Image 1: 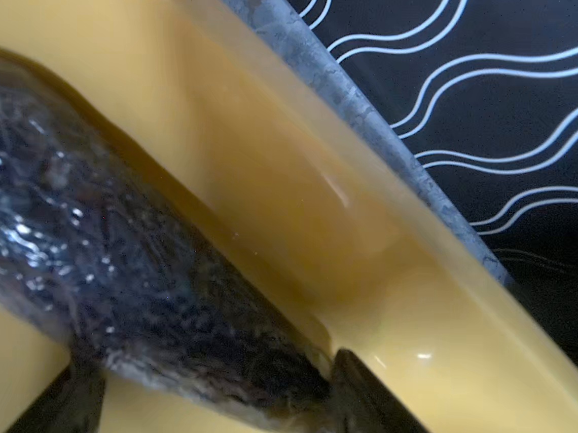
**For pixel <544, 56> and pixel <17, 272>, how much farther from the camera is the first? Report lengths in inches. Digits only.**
4.1

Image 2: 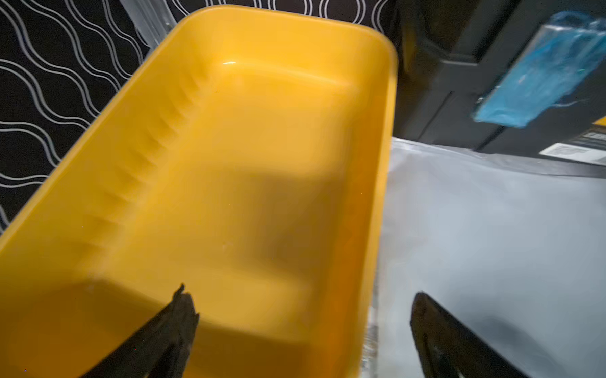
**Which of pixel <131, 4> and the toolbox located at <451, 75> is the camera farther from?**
pixel <131, 4>

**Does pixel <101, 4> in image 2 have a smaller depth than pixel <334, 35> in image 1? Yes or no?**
no

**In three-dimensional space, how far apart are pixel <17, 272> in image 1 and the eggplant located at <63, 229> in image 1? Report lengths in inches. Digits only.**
0.4

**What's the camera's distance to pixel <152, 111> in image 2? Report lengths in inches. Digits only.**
8.7

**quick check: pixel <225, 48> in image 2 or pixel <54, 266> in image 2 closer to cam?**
pixel <54, 266> in image 2

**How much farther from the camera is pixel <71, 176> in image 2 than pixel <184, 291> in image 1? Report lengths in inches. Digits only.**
3.7

